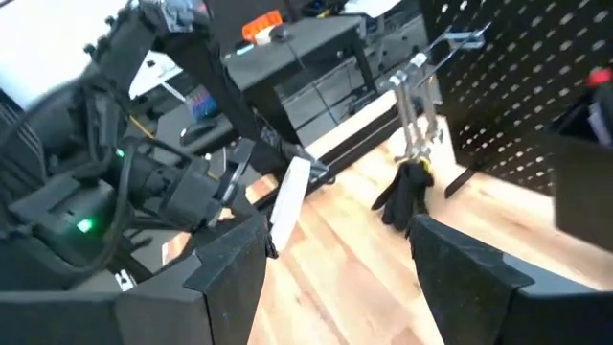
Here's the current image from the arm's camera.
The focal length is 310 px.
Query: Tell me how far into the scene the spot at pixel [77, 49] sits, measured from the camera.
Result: 2.173m
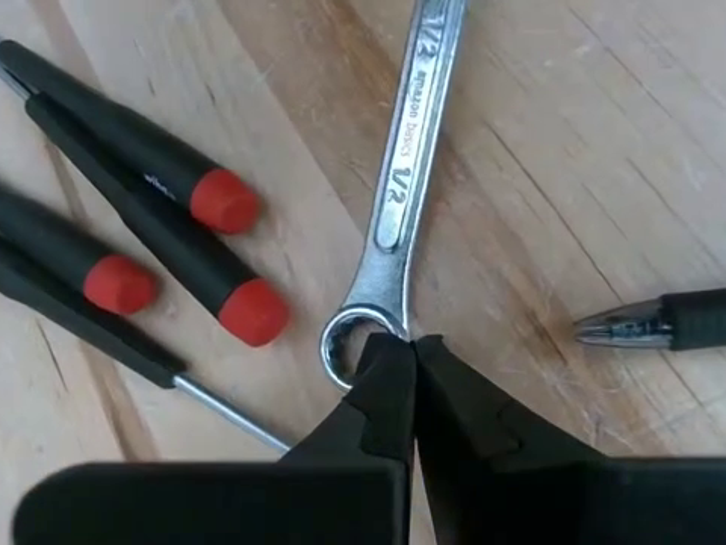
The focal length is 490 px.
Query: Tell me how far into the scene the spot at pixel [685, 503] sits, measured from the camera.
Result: 0.035m
